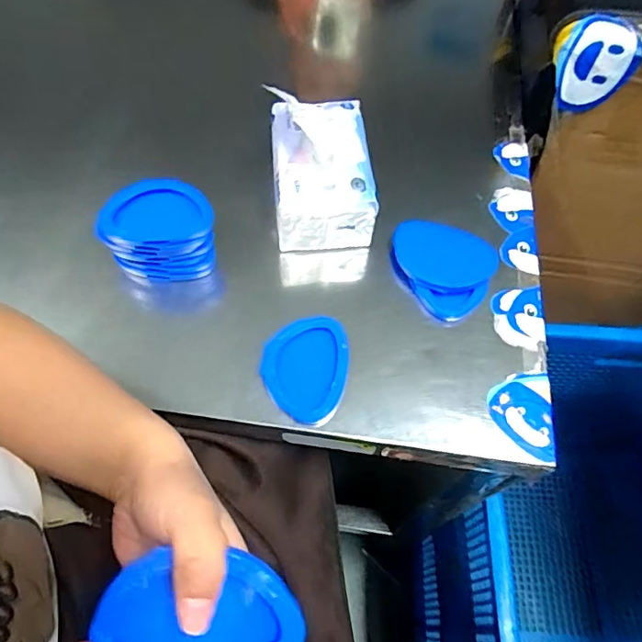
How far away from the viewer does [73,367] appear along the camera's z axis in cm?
31.6

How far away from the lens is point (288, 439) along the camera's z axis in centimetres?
44.0

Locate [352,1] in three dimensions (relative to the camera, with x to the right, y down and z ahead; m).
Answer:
(0.046, -0.501, 0.851)

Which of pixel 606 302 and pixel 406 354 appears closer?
pixel 406 354

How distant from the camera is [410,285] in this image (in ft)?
1.636

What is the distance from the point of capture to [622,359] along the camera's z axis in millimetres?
803

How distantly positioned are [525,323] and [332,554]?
0.950ft

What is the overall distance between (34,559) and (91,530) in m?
0.119

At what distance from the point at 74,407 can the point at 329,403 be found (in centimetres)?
20.2

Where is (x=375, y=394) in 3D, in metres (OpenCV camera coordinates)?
(0.044, 0.064, 0.436)

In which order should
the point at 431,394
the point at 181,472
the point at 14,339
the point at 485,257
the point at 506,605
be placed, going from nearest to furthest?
1. the point at 181,472
2. the point at 14,339
3. the point at 431,394
4. the point at 485,257
5. the point at 506,605

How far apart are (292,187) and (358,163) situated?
0.216 feet

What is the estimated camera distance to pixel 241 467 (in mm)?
471

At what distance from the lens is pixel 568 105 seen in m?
0.580

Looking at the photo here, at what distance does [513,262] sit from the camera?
1.699 feet

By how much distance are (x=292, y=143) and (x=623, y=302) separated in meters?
0.584

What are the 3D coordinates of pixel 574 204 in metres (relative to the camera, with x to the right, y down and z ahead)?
(0.320, -0.145, 0.690)

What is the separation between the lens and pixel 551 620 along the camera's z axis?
3.132ft

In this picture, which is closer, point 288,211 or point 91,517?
point 91,517

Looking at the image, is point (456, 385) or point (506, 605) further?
point (506, 605)

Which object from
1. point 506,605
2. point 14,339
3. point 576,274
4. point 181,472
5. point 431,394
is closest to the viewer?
point 181,472

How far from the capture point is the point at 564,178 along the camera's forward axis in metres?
0.662

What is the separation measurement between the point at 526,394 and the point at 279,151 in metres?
0.314
